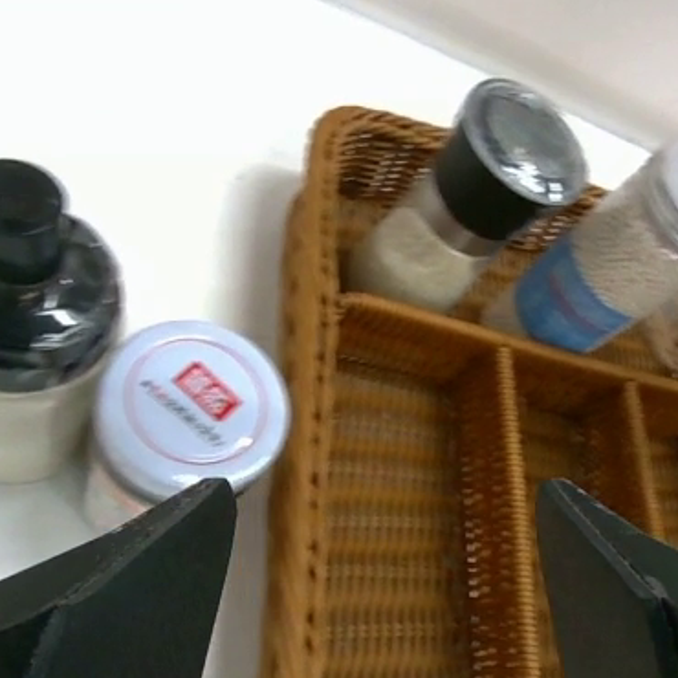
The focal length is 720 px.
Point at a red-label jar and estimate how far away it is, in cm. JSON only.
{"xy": [185, 416], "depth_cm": 23.0}
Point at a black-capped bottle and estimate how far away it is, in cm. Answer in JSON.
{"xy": [10, 316], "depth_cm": 19.7}
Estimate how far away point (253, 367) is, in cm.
24.7
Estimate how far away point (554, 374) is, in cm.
38.2
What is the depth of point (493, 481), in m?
0.338
